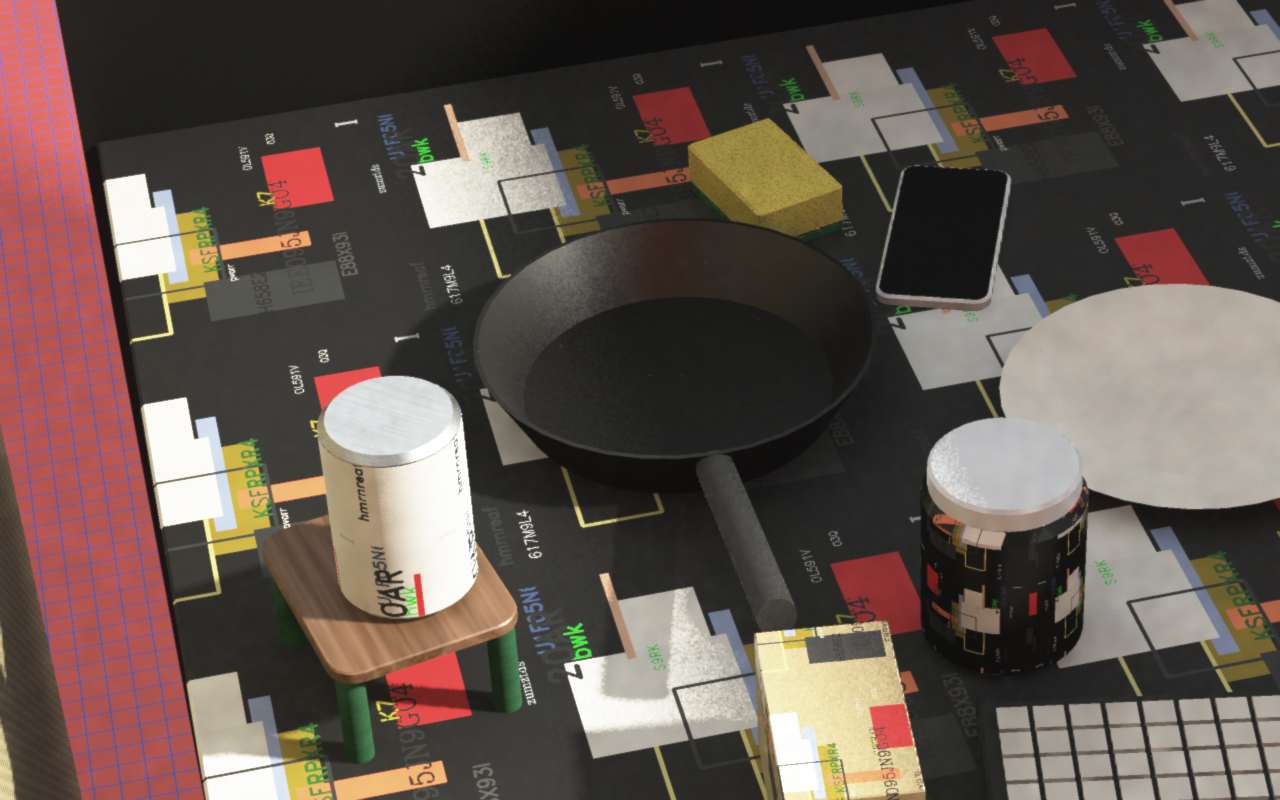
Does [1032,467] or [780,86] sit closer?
[1032,467]

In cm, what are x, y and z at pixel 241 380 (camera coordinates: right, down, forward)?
(-24.3, -1.2, 197.9)

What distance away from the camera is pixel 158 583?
311.9 centimetres

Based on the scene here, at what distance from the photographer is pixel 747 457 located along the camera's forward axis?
1.841 metres

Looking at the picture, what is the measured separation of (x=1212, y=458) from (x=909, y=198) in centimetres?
31.5

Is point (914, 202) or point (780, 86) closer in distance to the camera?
point (914, 202)

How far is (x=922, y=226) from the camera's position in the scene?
2.057 meters

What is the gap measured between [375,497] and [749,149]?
53.9 centimetres

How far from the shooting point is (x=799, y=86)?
7.258ft

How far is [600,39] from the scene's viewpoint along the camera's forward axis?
2247 mm

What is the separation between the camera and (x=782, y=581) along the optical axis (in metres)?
1.701

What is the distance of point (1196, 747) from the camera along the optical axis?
166.0 cm

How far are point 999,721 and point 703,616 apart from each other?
18.9cm

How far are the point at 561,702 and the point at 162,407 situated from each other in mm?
370

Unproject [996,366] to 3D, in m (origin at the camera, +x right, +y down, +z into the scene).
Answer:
(0.215, -0.020, 1.951)

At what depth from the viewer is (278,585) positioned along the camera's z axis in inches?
68.07

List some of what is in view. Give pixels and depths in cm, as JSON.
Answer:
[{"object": "sponge", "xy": [765, 182], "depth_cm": 205.9}, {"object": "phone", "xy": [944, 238], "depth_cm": 204.6}]

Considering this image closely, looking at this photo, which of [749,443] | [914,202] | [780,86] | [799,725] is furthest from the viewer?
[780,86]
